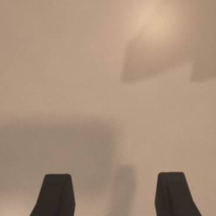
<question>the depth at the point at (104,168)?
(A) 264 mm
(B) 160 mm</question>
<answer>B</answer>
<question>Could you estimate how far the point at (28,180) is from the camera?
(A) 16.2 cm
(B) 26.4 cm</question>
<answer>A</answer>
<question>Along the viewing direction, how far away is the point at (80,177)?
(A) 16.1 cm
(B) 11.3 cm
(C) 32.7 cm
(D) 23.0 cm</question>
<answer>A</answer>
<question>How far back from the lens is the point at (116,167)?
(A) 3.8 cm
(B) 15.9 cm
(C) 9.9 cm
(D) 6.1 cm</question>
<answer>B</answer>
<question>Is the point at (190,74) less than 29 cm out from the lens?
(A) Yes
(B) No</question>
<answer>A</answer>
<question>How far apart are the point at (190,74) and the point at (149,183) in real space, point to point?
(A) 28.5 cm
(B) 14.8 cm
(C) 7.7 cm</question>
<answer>C</answer>
